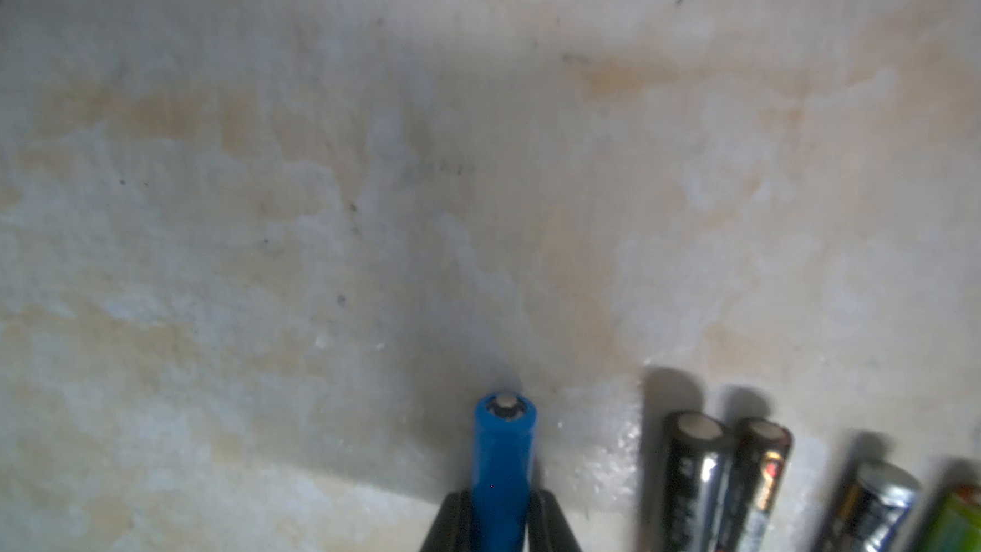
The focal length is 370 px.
**Which direction along each gripper axis, and how far, to get the fingertips on the blue battery seen at (502, 482)? (Unit: inches) Use signs: + is right and up and forward.**
-0.1, +0.7, -0.3

